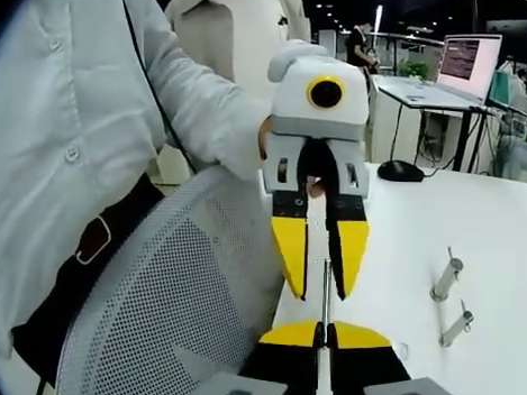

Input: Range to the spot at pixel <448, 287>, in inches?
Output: 8.0
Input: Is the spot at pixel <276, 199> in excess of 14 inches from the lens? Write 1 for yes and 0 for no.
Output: 0
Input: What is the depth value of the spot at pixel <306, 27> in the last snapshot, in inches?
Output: 19.9
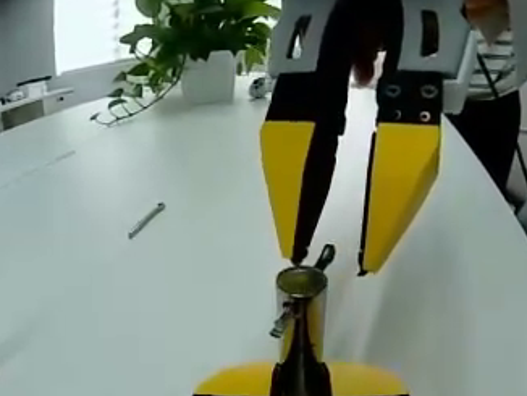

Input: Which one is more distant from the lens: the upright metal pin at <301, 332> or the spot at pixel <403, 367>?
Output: spot at pixel <403, 367>
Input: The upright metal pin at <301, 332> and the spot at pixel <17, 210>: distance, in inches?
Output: 13.2
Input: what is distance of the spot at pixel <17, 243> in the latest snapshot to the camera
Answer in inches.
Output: 9.0
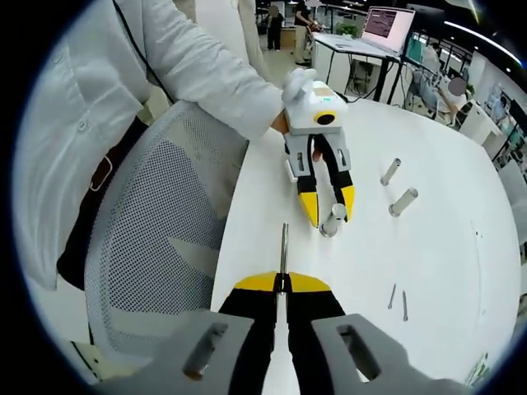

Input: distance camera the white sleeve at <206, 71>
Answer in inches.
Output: 7.9
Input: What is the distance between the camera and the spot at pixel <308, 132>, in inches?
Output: 8.4
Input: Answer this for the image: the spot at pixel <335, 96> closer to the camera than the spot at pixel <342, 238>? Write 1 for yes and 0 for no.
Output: 1
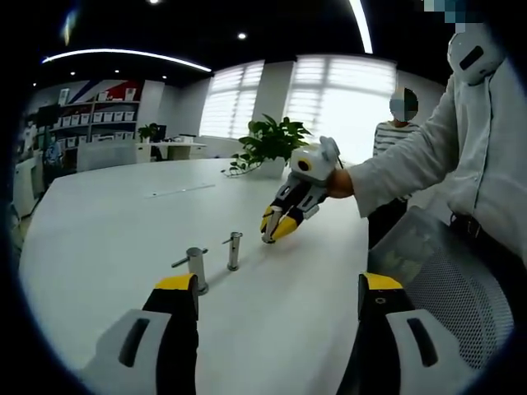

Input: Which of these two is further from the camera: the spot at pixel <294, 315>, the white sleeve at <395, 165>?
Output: white sleeve at <395, 165>
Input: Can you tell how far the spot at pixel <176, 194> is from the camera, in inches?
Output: 19.4
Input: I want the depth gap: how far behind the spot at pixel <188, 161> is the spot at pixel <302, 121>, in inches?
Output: 57.2
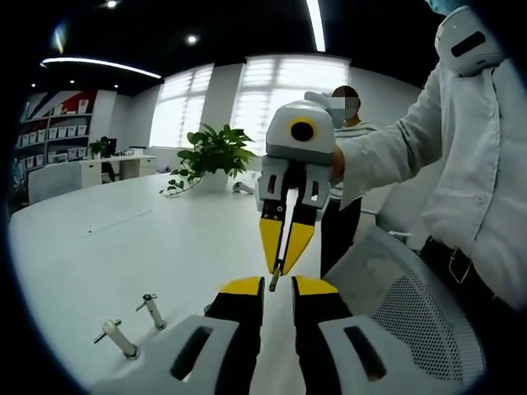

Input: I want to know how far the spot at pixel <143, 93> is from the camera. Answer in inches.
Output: 119.6
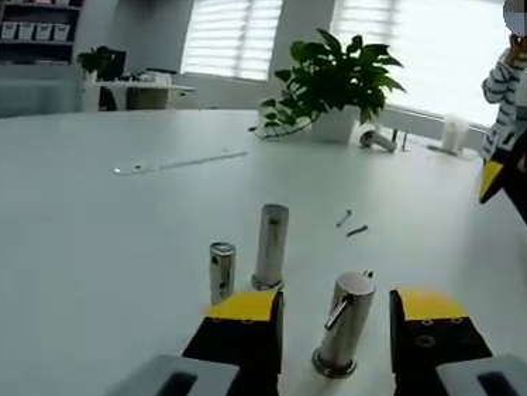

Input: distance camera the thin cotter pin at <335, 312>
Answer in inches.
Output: 4.8
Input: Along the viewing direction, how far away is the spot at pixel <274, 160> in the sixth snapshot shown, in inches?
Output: 23.9
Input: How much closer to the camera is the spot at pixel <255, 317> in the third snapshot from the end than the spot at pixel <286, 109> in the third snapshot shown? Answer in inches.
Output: 1.3
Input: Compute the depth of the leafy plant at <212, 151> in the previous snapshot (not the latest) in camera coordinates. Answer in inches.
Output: 30.6
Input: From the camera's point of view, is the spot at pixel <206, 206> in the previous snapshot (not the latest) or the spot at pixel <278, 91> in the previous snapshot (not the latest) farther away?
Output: spot at pixel <278, 91> in the previous snapshot (not the latest)
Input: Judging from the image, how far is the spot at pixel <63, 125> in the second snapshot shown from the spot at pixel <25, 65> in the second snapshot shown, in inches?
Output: 171.4
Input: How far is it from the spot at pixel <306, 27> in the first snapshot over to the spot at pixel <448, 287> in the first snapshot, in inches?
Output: 25.5
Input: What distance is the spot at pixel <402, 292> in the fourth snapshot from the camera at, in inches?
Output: 2.9
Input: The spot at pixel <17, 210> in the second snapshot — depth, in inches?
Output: 11.3
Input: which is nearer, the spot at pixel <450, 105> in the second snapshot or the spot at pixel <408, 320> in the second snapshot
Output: spot at pixel <450, 105> in the second snapshot
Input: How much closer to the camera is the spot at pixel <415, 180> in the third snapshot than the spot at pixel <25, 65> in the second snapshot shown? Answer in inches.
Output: 130.8
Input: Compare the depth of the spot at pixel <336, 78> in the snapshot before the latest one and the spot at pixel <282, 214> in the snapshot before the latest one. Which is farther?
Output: spot at pixel <336, 78> in the snapshot before the latest one
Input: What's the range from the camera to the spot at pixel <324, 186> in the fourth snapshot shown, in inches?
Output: 12.1
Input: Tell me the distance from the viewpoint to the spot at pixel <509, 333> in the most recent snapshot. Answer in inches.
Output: 6.4
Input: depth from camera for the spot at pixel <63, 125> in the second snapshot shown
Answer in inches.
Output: 29.1
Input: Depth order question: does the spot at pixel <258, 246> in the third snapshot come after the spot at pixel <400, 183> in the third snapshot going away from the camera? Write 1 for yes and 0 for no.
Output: 0
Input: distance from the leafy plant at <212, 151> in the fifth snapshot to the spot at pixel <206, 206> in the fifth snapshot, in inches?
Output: 11.1
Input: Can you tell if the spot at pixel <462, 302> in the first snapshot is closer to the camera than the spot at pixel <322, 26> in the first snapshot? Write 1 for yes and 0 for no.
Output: 1
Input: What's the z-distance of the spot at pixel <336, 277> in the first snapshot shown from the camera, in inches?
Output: 5.1
